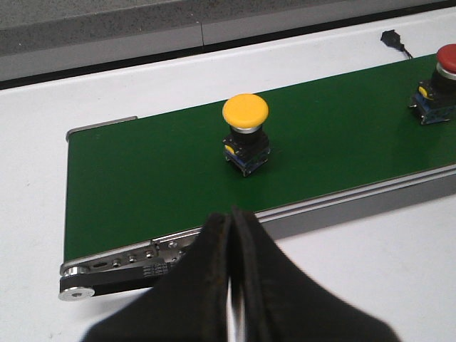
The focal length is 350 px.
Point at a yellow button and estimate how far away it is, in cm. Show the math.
Pixel: (246, 110)
Edges: (222, 111), (268, 111)
Size in the image = 268 - 222 = 46 px
Actual size ~ 3.7 cm
Depth = focal length * actual size / size in the image = 350 * 3.7 / 46 = 28.2 cm
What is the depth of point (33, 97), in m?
0.520
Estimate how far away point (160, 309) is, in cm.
6.4
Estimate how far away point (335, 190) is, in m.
0.322
